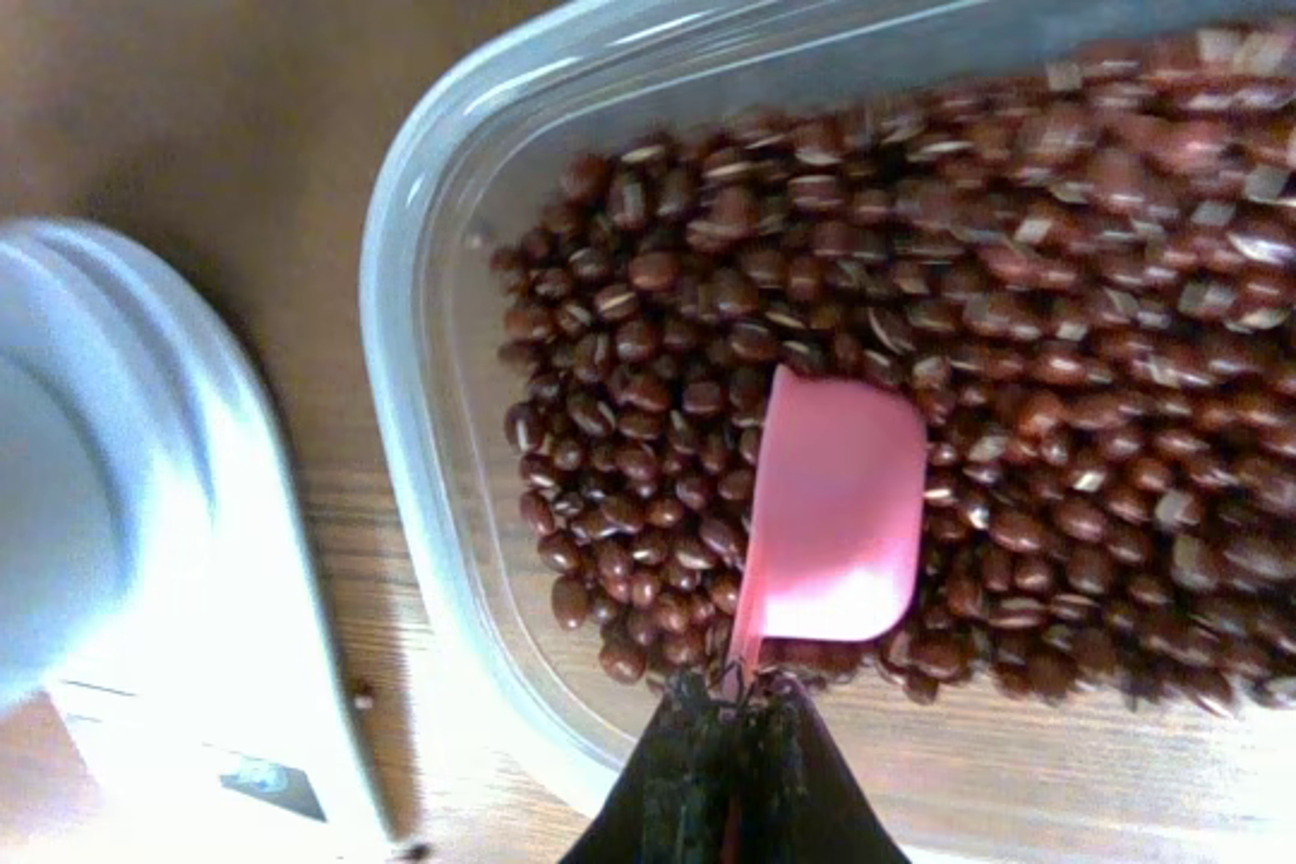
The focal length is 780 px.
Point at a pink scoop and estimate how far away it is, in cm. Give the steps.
Location: (846, 442)
Edges: (819, 640), (856, 383)
Span in pixels = √((856 − 819)² + (640 − 383)²) = 260 px
Real span ≈ 3.8 cm
Depth = focal length × real span ÷ span in pixels = 780 × 3.8 ÷ 260 = 11.4 cm
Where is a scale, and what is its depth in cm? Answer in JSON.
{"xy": [195, 687], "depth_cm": 26.2}
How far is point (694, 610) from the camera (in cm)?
12.9
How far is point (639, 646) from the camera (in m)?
0.13
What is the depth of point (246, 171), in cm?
22.9
